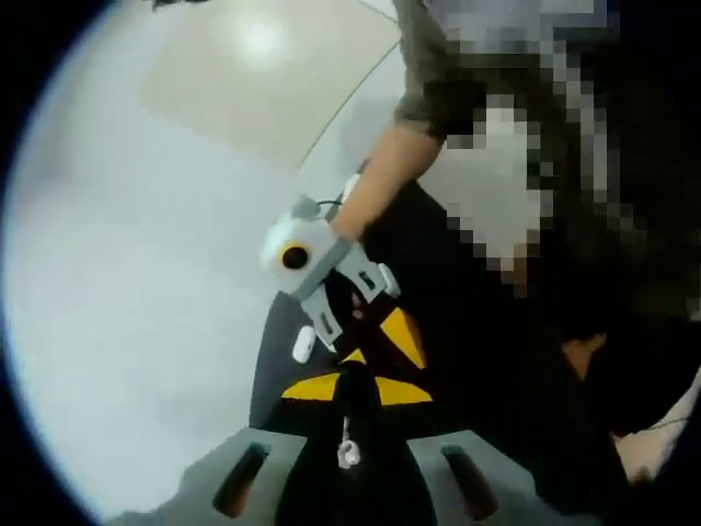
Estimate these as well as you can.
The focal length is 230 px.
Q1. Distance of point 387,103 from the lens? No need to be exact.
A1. about 541 millimetres

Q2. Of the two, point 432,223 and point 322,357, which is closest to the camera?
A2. point 432,223

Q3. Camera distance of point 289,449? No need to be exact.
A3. about 49 millimetres

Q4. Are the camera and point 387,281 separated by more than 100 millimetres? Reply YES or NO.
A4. YES

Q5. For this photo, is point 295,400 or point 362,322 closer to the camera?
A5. point 295,400

